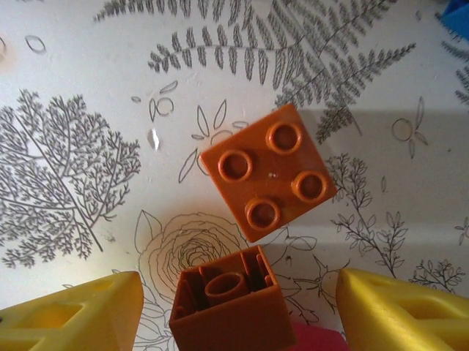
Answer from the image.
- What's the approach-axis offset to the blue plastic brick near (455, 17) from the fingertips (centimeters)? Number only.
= 4.2
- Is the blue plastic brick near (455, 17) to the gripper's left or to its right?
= right
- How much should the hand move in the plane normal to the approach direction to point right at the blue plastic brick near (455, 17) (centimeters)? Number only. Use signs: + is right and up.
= [7.5, 8.0]
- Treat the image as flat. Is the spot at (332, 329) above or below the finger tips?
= below
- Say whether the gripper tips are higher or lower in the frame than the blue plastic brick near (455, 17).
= lower
